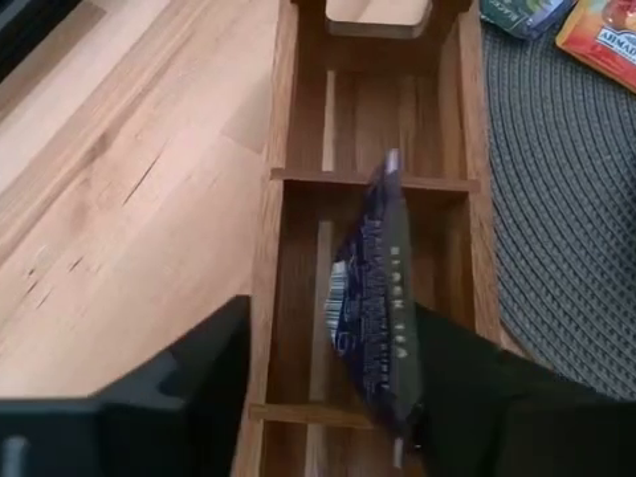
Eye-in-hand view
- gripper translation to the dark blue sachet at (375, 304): 1.0 centimeters right, then 1.2 centimeters up, then 1.5 centimeters back
